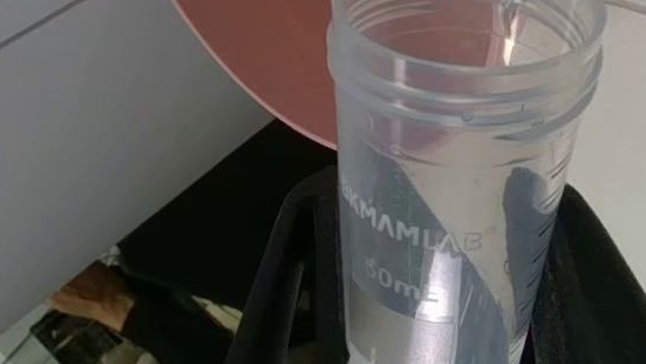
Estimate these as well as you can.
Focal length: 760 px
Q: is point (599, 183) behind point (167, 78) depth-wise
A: no
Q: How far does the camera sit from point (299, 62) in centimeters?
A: 27.1
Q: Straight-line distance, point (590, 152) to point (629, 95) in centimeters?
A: 3.4
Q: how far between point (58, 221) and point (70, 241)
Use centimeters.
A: 4.7
